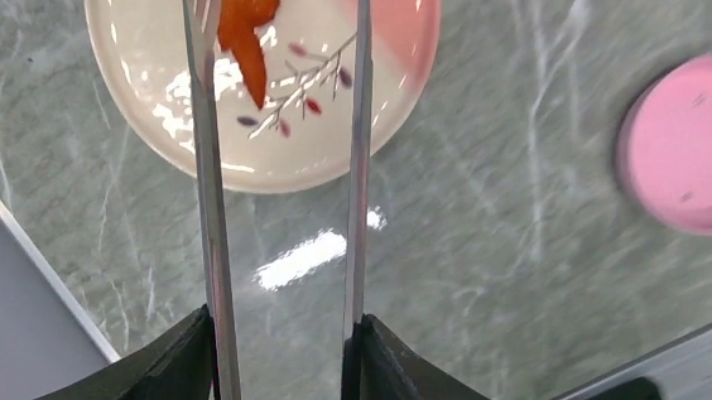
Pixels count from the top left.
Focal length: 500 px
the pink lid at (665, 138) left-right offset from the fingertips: right by 243mm
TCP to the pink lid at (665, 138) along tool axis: 194mm
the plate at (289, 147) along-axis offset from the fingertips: 182mm
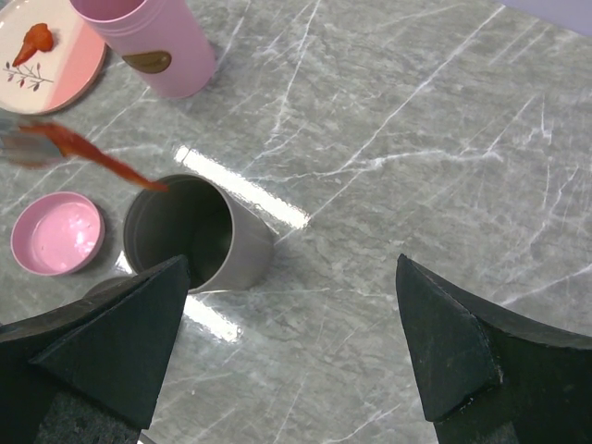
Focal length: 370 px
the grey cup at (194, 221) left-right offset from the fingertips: left by 128mm
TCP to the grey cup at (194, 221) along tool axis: 201mm
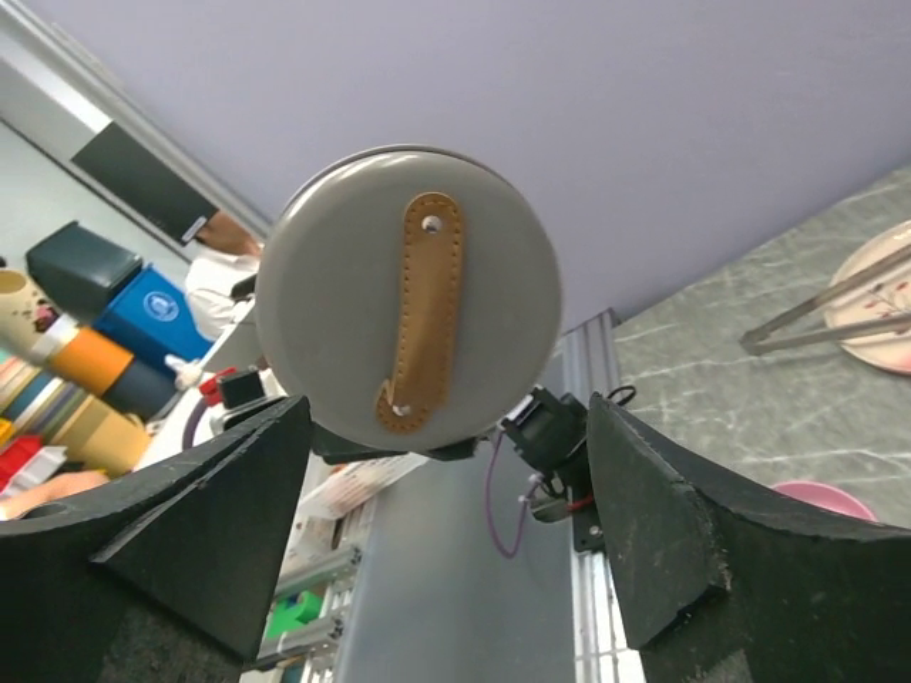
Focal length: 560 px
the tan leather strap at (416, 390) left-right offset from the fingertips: left by 11mm
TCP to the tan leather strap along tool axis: 24mm
